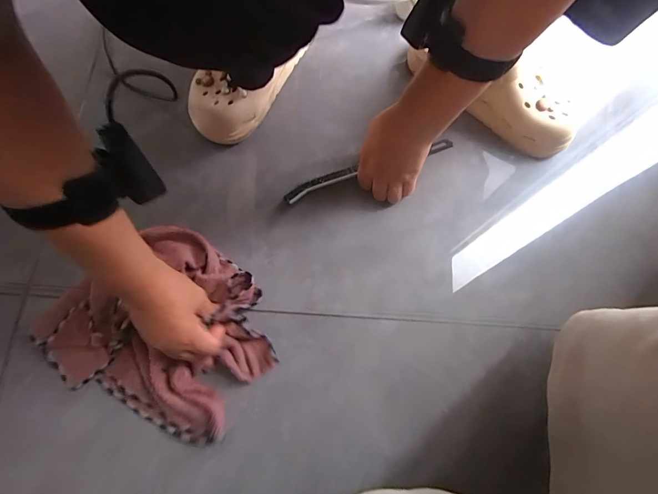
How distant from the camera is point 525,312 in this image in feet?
1.373

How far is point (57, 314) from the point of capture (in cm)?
40.4

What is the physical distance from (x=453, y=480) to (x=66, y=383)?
44.3 centimetres

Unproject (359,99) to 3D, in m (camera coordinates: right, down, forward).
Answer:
(0.045, -0.218, 0.514)

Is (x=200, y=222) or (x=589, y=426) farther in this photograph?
(x=200, y=222)

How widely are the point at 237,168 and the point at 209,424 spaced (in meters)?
0.314

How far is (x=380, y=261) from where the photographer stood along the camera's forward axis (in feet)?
1.461

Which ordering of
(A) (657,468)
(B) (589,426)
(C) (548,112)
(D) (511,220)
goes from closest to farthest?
(A) (657,468) → (B) (589,426) → (C) (548,112) → (D) (511,220)

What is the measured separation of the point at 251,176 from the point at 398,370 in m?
0.310

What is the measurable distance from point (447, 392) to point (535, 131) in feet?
1.135

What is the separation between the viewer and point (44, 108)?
0.750 ft

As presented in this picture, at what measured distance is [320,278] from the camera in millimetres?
435

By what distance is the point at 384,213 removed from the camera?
454mm

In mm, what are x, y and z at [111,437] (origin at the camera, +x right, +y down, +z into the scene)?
(-246, 215, 394)

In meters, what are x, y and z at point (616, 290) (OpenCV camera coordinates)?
(0.351, 0.053, 0.426)

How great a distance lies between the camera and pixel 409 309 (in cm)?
42.9

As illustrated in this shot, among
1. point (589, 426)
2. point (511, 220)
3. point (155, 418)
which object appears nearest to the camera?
point (589, 426)

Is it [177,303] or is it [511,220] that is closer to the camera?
[177,303]

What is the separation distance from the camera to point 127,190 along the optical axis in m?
0.297

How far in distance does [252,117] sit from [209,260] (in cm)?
20.1

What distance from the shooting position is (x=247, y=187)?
466mm

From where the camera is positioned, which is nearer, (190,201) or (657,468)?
(657,468)

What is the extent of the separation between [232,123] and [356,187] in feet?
0.600
